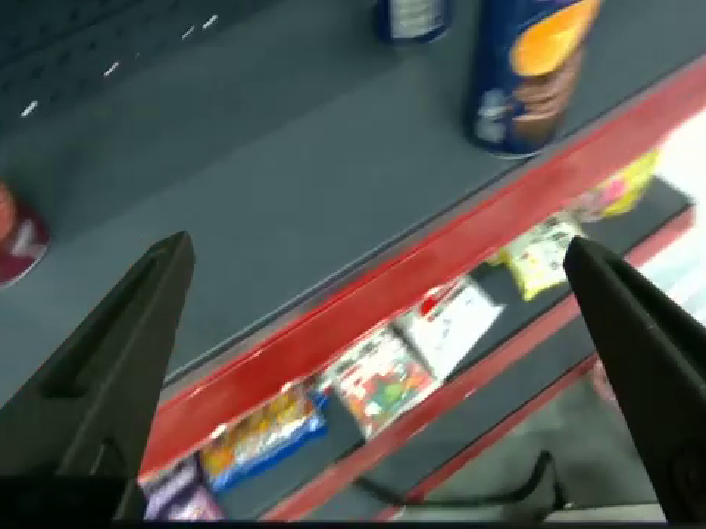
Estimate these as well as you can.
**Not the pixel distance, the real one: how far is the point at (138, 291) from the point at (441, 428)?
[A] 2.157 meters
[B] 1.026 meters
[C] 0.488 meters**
B

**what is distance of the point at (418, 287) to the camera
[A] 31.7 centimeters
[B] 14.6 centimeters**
A

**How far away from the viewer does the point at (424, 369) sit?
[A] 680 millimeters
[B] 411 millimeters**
A

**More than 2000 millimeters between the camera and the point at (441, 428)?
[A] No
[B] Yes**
A

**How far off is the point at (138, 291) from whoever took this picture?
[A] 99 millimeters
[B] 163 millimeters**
A

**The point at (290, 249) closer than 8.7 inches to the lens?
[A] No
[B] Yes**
A

